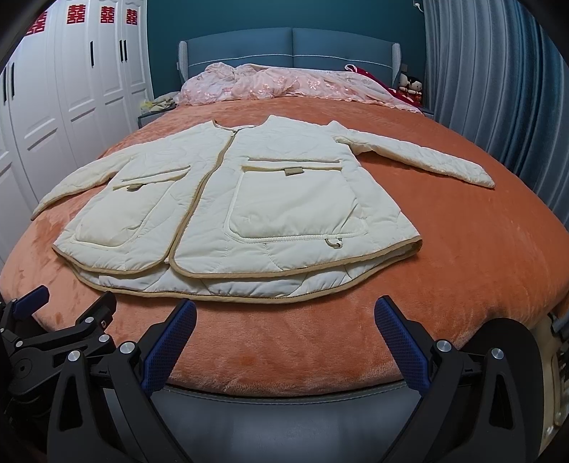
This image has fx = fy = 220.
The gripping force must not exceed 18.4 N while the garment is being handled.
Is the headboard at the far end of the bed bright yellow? No, it is blue.
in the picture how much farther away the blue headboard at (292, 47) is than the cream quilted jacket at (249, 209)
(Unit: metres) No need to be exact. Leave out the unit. 1.12
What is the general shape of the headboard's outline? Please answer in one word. Rectangular
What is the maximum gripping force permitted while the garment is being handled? The maximum permitted gripping force is 18.4 N.
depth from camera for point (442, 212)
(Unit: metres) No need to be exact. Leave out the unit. 0.28
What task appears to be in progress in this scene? Handling or folding a jacket
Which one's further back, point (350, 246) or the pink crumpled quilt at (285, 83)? pink crumpled quilt at (285, 83)
